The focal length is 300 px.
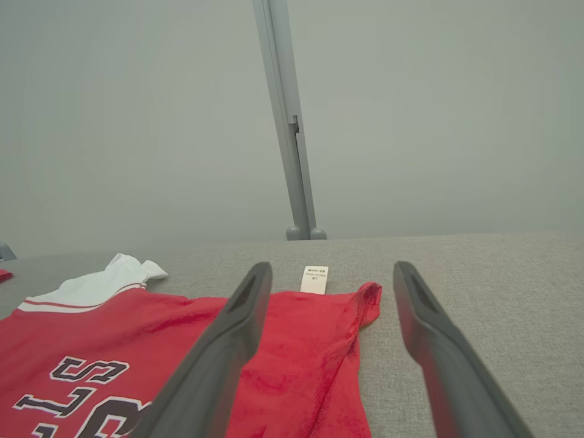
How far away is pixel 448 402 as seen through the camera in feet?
0.18

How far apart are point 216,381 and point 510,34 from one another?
0.68 m

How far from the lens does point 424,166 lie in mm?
621

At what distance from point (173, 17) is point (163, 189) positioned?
37.9 cm

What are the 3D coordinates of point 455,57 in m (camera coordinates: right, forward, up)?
(0.294, 0.528, 0.293)

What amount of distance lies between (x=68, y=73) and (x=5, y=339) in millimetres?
643

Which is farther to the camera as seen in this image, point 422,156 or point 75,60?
point 75,60

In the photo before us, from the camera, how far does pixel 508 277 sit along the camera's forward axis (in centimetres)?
29.2

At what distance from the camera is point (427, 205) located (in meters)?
0.66

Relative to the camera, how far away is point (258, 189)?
0.76 m

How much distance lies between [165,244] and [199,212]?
0.16 metres

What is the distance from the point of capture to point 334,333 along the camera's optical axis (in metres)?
0.25

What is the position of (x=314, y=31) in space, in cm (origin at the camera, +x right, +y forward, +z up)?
(4.3, 57.4, 34.4)

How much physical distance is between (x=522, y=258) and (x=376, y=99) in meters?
0.41

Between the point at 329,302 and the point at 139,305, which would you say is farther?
the point at 139,305

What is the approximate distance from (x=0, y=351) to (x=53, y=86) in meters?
0.68

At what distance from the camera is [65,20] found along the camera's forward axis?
68.5cm

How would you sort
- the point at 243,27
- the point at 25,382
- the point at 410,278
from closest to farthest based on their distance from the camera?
the point at 410,278 → the point at 25,382 → the point at 243,27

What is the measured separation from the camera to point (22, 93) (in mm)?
783

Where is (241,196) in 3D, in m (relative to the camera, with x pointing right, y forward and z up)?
(-0.124, 0.775, 0.054)

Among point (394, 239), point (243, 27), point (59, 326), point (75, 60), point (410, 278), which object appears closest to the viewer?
point (410, 278)

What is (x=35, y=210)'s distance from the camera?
94.5 cm

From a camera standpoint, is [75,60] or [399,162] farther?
[75,60]
